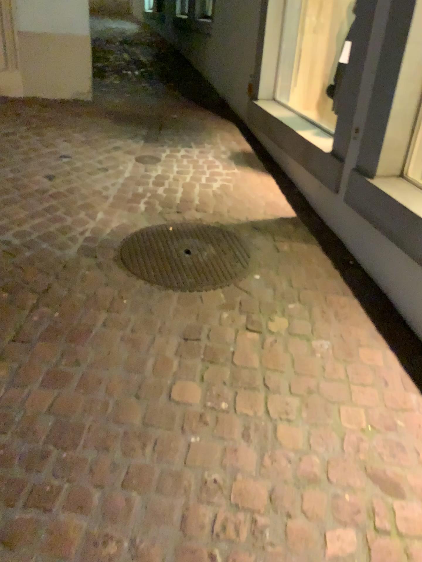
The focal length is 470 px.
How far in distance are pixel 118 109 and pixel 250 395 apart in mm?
3641

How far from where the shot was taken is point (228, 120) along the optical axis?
4.58m

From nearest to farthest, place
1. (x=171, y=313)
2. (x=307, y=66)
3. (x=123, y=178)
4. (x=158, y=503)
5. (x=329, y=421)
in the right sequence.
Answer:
(x=158, y=503) → (x=329, y=421) → (x=171, y=313) → (x=123, y=178) → (x=307, y=66)

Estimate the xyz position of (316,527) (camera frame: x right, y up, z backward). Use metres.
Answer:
(0.28, -0.67, -1.25)

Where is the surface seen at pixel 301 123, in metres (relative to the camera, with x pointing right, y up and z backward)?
(0.63, 1.06, -3.28)

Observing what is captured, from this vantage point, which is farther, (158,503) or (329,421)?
(329,421)

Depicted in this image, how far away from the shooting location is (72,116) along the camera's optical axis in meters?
4.11

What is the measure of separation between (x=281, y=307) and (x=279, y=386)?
47cm

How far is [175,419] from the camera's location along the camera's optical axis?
4.99 feet

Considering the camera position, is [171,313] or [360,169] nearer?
[171,313]

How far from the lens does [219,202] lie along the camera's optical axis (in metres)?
2.96

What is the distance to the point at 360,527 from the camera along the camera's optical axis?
1257mm

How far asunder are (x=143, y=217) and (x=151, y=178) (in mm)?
569

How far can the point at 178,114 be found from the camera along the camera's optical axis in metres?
4.61

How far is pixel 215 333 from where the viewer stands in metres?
1.89

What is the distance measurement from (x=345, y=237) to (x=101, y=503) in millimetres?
1797

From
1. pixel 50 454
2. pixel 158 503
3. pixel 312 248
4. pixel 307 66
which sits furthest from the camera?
pixel 307 66

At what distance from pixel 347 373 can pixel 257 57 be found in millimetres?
3055

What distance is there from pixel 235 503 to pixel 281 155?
8.48 feet

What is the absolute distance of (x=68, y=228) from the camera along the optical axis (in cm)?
255

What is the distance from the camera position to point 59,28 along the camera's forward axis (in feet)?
13.8

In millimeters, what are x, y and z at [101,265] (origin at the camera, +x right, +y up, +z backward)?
(-527, 45, -2279)

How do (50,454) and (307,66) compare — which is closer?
(50,454)
